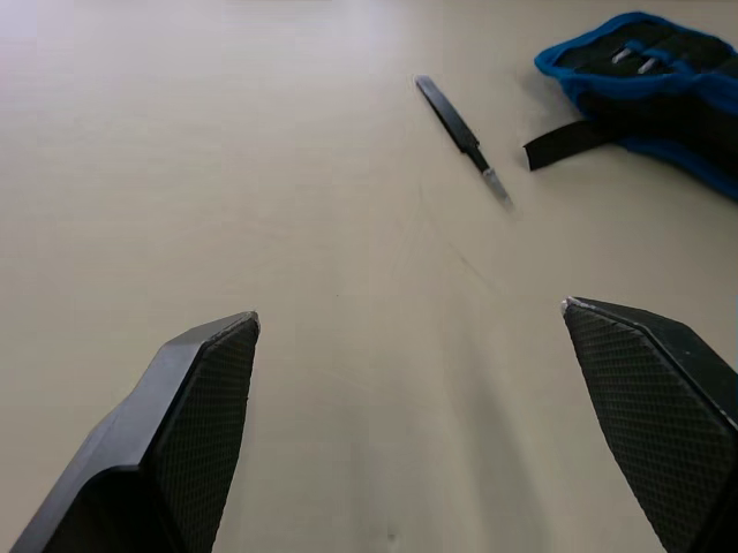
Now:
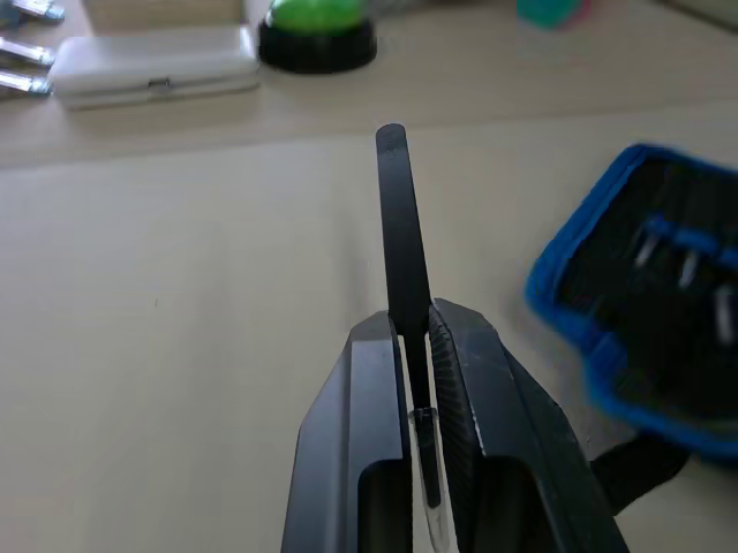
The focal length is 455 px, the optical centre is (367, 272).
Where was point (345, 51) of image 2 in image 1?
out of view
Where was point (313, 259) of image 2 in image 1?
[395, 69]
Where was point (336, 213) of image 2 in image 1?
[411, 49]
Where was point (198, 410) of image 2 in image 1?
[326, 123]
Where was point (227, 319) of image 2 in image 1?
[340, 89]
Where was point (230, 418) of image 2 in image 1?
[346, 127]
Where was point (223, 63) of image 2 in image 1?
out of view
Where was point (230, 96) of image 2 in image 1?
out of view
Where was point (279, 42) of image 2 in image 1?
out of view
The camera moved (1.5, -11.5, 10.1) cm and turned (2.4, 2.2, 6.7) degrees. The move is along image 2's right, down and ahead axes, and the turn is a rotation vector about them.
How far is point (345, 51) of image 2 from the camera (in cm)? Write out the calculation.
In image 1: out of view, so can't triangulate
Depth ≈ 31.2 cm
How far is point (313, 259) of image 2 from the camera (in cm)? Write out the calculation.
In image 1: (395, 69)
Lens distortion: small
Without the rotation = (395, 69) rotated by (-2.4, -2.2, -6.7) degrees = (355, 91)
Shift in y = 91 - 259 = -168 px
Pixels from centre = 91 - 272 = -181 px
Depth = (focal length * move down - pixels from centre * move ahead) / shift = (455 * (-11.5) - (-181) * 10.1) / (-168) = (-5232.5 - (-1828.1)) / (-168) = -3404.4 / (-168) = 20.3 cm
